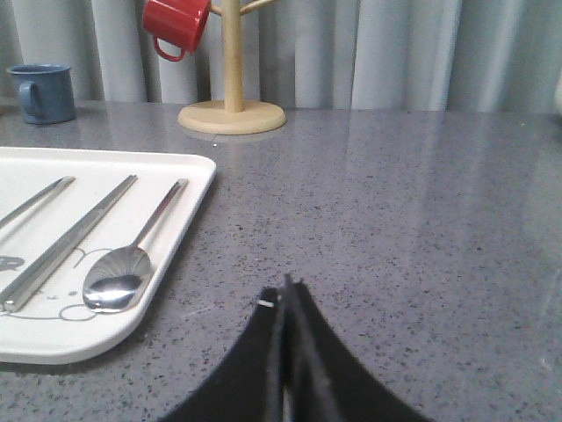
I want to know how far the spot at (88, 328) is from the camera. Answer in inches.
9.0 inches
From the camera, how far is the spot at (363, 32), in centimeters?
63.1 centimeters
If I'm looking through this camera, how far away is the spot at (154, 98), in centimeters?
72.3 centimeters
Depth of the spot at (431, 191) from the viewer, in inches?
15.6 inches
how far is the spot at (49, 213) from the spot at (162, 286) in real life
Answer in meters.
0.143 meters
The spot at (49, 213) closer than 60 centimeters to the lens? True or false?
true
